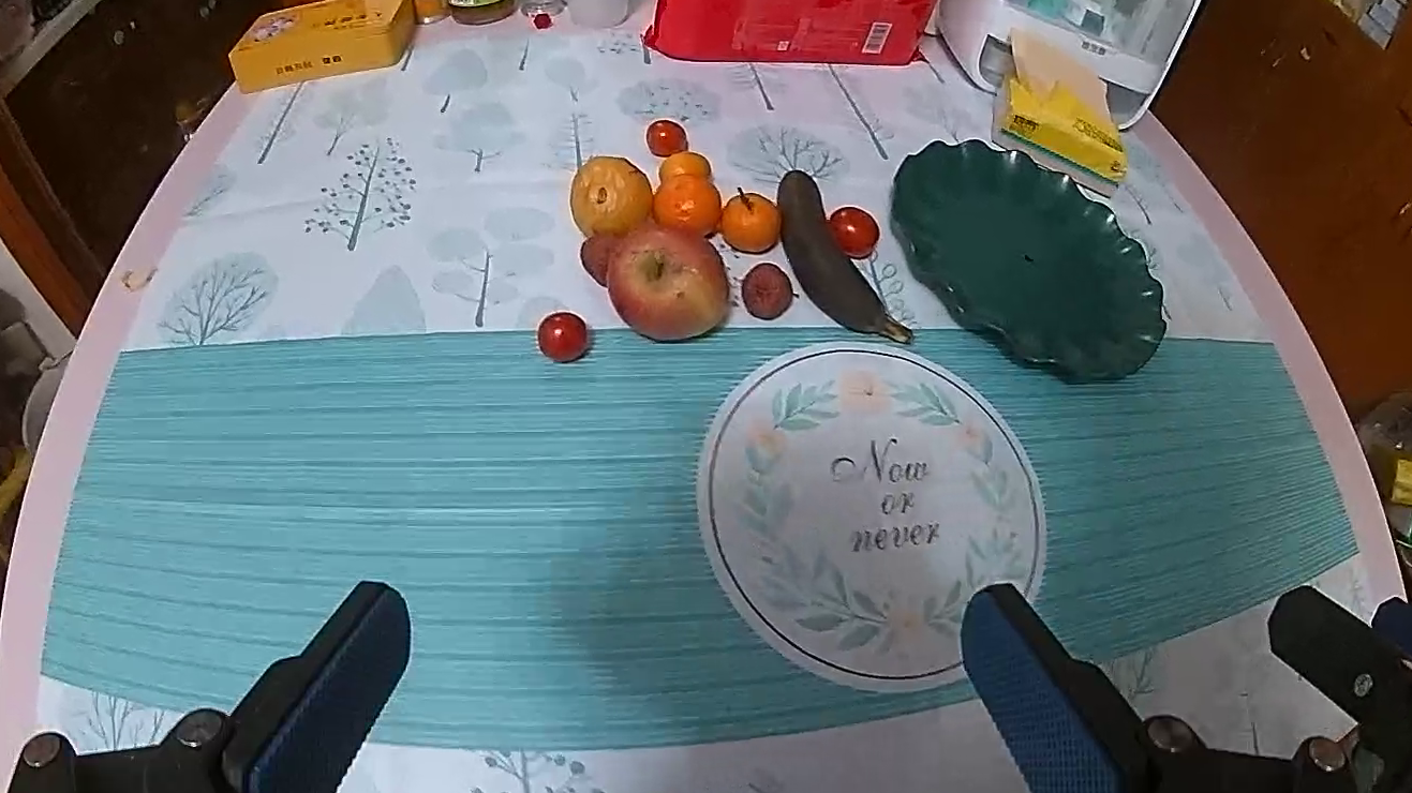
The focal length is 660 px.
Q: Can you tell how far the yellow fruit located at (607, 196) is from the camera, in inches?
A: 15.3 inches
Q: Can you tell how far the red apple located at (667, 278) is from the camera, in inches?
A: 13.5 inches
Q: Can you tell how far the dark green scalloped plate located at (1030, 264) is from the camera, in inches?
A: 17.6 inches
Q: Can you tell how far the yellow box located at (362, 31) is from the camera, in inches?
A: 19.6 inches
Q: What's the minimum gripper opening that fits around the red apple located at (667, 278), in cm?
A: 6.7 centimetres
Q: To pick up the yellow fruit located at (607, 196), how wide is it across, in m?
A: 0.050 metres
